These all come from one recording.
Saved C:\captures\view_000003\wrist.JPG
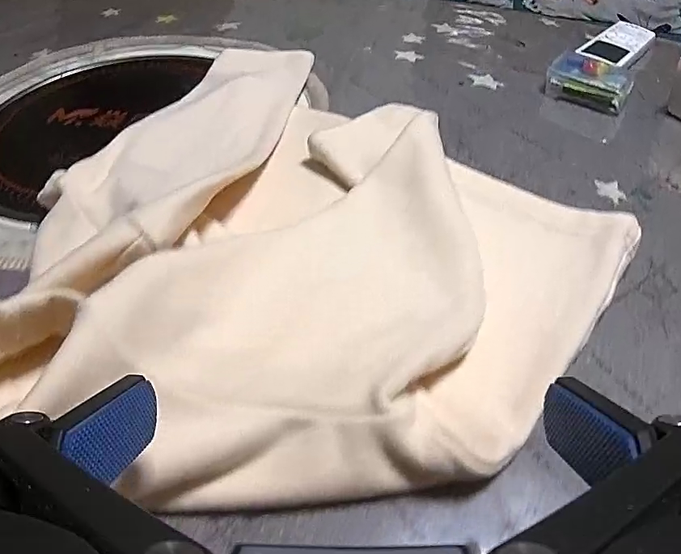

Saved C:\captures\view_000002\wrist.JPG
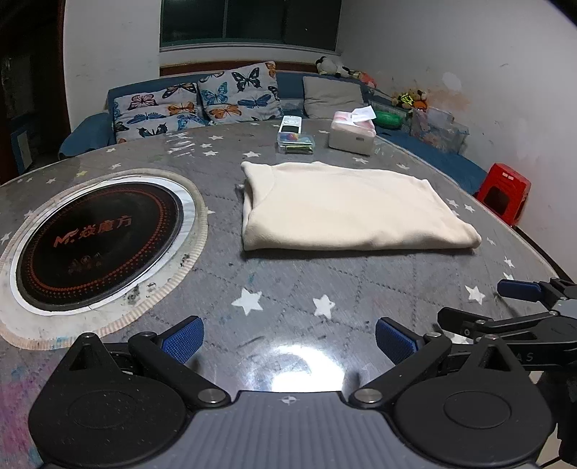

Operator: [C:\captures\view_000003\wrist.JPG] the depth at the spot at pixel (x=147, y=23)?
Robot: 55.0 centimeters
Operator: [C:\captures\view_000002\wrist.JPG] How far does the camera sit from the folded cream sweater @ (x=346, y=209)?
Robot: 27.8 centimeters
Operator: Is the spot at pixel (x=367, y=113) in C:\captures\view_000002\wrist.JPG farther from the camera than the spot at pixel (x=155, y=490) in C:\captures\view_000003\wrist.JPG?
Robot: yes
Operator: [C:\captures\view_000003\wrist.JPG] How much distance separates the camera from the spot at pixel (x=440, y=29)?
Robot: 54.6 centimeters
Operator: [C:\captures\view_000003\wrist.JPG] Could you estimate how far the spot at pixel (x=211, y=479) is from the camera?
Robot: 18.7 centimeters
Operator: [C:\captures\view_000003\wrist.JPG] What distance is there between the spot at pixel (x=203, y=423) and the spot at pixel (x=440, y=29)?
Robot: 48.1 centimeters
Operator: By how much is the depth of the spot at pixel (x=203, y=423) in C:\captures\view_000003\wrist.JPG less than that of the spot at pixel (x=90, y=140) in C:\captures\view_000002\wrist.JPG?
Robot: 82.2 centimeters
